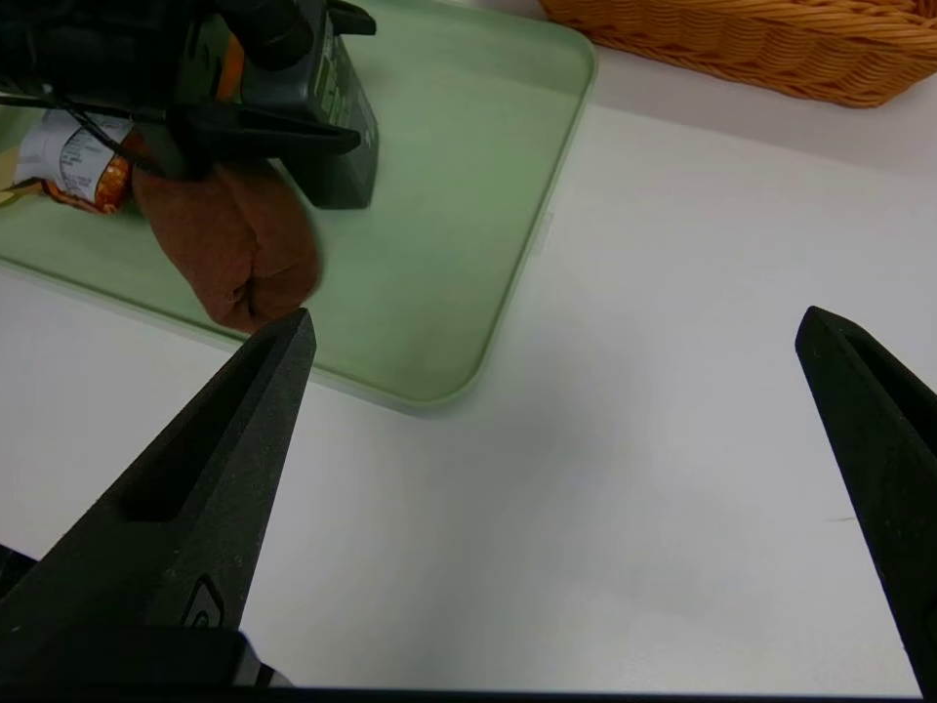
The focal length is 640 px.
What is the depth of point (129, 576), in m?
0.07
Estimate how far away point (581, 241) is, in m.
0.37
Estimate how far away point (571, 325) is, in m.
0.35
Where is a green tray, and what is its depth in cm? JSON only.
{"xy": [474, 74], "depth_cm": 41.2}
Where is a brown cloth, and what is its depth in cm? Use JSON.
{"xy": [231, 227], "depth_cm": 31.0}
